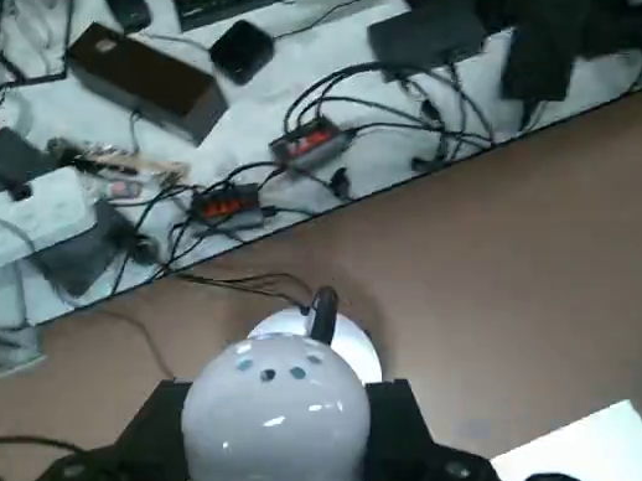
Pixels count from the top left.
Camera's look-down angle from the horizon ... 69 deg
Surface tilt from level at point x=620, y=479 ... 1 deg
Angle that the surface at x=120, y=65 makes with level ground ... 2 deg
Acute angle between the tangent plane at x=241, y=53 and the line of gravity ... 87 deg
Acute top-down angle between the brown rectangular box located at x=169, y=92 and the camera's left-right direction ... 30 deg
